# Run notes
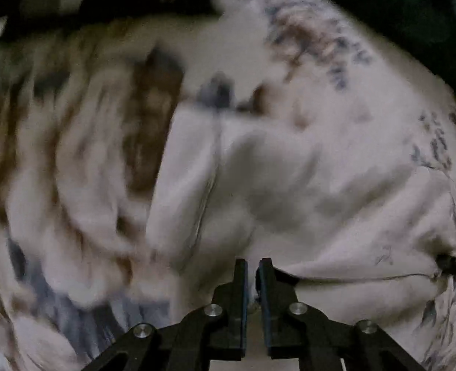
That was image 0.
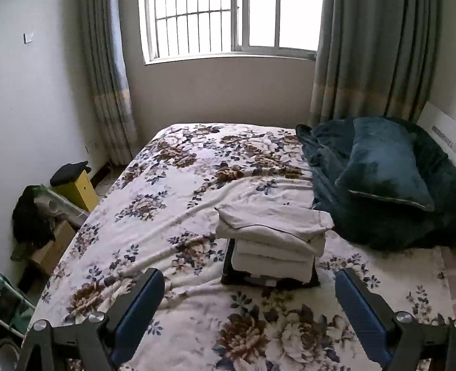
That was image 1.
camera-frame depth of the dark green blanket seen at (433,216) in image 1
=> Approx. 623 mm
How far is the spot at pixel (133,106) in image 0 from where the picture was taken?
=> Approx. 164 mm
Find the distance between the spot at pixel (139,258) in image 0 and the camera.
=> Approx. 136 mm
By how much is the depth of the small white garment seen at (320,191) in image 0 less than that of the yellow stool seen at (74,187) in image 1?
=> 1216 mm
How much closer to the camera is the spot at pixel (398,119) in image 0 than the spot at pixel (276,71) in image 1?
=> 1263 mm
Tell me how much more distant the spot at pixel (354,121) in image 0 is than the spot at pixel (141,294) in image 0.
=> Approx. 73 mm
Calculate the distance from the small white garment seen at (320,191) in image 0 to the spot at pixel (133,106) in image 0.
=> Approx. 165 mm
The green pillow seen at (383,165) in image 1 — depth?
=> Approx. 731 mm
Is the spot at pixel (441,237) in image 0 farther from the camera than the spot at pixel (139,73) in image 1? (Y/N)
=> N
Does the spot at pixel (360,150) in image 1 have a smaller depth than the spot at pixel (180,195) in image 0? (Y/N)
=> N
